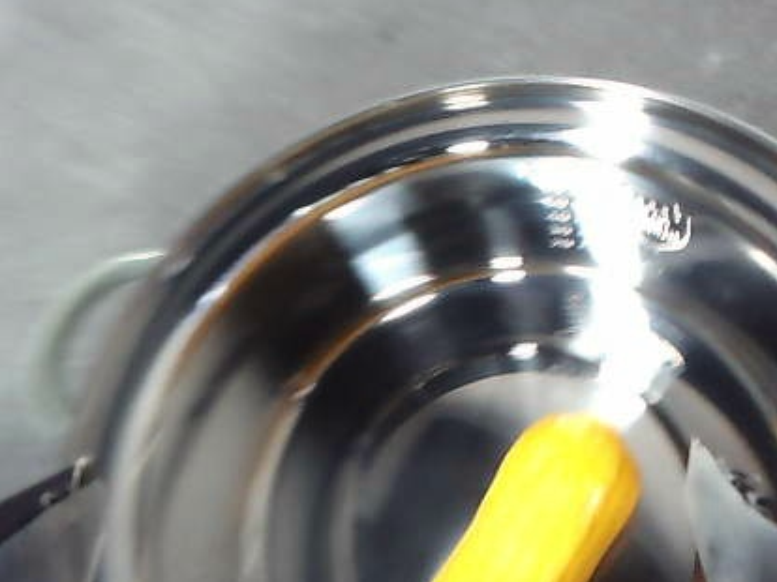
Side offset from my fingertips to the steamer at (426, 417) (metres)?
=> right: 0.010
Left of the end effector or right of it, where's the corn at (511, 573)?
=> right
i need the depth for the steamer at (426, 417)
[metres]
=> 0.328
In camera terms, does the TCP go up or down to point at the corn at (511, 573)?
=> down
Moving forward 0.1 m along where it's aimed, does the hand stay short of the corn at (511, 573)?
=> nope
